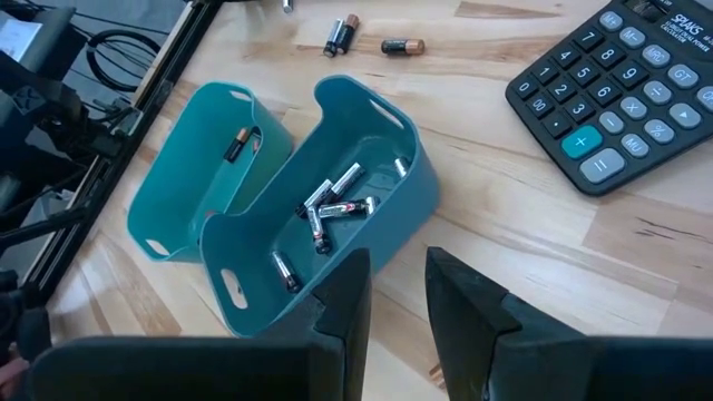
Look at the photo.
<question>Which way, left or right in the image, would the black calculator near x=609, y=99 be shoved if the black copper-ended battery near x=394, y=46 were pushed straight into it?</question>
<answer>right</answer>
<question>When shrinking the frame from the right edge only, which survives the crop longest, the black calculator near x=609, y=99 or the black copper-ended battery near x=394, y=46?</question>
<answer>the black copper-ended battery</answer>
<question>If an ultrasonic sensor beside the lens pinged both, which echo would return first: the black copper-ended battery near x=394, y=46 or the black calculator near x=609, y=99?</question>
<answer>the black calculator</answer>
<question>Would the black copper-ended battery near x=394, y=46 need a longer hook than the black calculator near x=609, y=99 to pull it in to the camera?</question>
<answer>yes</answer>
